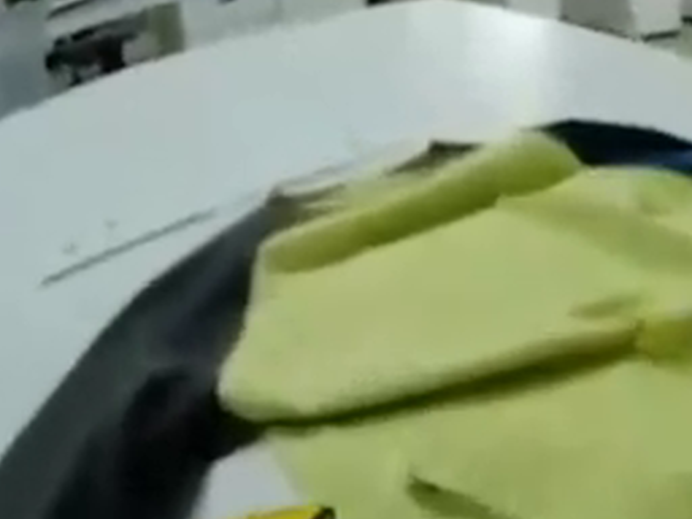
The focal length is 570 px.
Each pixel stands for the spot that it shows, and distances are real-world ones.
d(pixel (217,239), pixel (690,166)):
30 cm
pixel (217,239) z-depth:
34 cm
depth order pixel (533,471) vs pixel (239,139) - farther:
pixel (239,139)
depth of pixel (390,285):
28 cm
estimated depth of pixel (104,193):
45 cm
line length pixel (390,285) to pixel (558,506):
14 cm
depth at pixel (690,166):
32 cm
